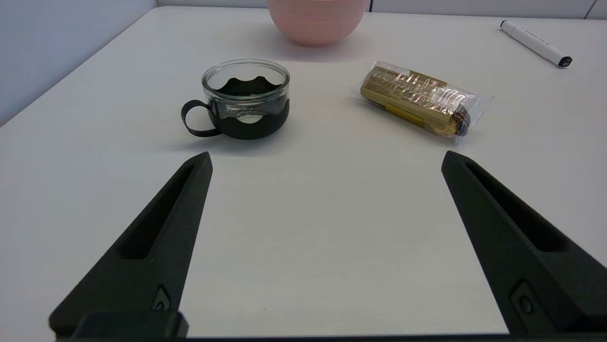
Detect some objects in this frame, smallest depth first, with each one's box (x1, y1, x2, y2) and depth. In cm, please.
- glass cup: [181, 59, 290, 140], 25.3 cm
- wrapped snack bar: [360, 61, 490, 146], 28.1 cm
- pink bowl: [267, 0, 369, 47], 39.0 cm
- white marker pen: [500, 20, 572, 67], 42.9 cm

